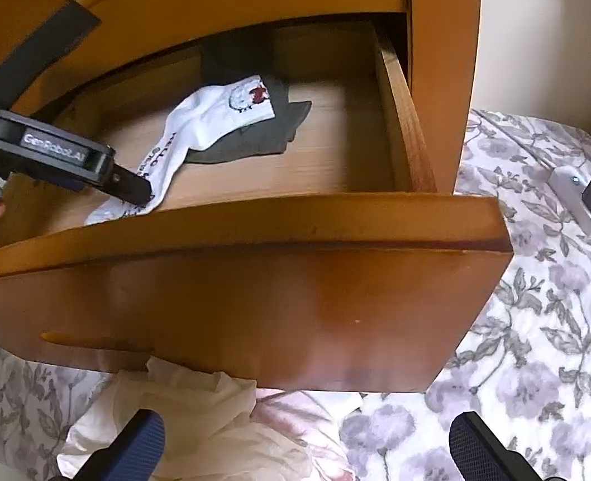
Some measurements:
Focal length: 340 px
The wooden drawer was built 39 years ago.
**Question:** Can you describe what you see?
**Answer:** An open brown wooden drawer holds a white cloth item and a dark grey one, with a black gripper at the white item, while a crumpled cream cloth lies below on a floral fabric.

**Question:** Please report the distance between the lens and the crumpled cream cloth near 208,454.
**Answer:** 0.144 meters.

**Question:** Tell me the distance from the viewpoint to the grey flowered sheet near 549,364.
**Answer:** 0.271 meters.

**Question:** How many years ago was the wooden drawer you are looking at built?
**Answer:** 39 years ago

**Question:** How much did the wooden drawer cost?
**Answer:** I can't tell from the photo.

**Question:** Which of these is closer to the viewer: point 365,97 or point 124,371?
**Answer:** Point 124,371.

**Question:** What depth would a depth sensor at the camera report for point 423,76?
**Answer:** 0.215 meters.

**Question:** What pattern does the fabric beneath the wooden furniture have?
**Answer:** It has a pattern of greyish-purple flowers and grey leaves on a white background.

